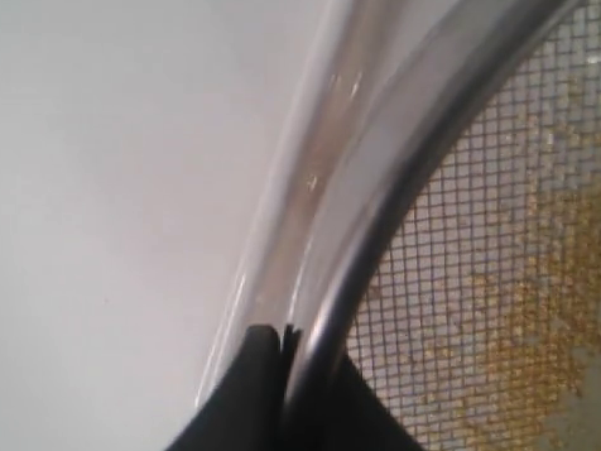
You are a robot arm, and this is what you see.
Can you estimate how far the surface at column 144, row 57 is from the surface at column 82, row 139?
0.029 m
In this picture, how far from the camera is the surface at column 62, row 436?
0.197 m
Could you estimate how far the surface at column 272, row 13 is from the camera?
0.173 m
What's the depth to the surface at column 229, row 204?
0.183 m
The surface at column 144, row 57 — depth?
0.172 m
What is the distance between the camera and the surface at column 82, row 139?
0.176 m
